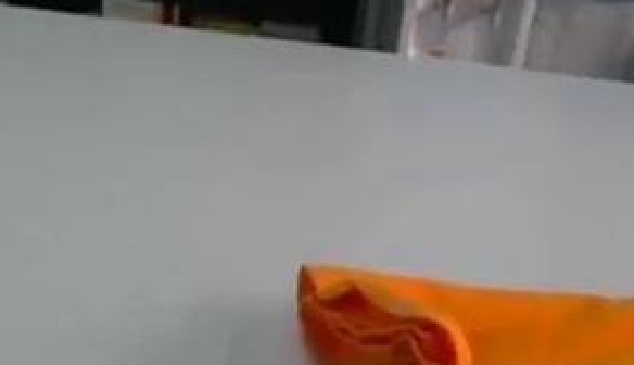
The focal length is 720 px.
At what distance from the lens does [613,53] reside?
1.973 m

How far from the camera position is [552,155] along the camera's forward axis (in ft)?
1.530

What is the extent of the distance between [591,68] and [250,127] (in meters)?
1.766

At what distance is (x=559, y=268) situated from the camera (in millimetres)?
327

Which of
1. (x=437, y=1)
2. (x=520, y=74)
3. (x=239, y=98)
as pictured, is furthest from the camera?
(x=437, y=1)

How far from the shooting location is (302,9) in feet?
6.111

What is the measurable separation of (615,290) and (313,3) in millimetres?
1631

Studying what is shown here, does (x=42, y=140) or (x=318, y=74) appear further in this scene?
(x=318, y=74)

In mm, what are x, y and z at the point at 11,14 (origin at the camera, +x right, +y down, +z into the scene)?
(-248, -136, 624)

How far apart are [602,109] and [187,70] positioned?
0.333 meters

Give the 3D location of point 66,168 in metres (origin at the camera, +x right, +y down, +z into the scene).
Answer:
(-0.123, -0.006, 0.371)

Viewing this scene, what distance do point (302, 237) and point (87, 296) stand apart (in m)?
0.098

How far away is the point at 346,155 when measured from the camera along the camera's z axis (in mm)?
426

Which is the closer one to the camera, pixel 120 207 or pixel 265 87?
pixel 120 207

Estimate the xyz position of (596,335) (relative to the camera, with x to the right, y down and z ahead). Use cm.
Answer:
(10.8, 5.9, 26.4)

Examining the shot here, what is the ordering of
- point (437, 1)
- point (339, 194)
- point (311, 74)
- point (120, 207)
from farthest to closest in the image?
point (437, 1) → point (311, 74) → point (339, 194) → point (120, 207)

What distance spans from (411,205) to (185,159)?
125 millimetres

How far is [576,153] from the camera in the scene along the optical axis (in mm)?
476

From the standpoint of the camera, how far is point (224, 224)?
1.101 ft

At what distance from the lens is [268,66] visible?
0.578m

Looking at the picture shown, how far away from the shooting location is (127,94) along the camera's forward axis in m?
0.482

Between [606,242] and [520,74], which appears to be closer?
[606,242]
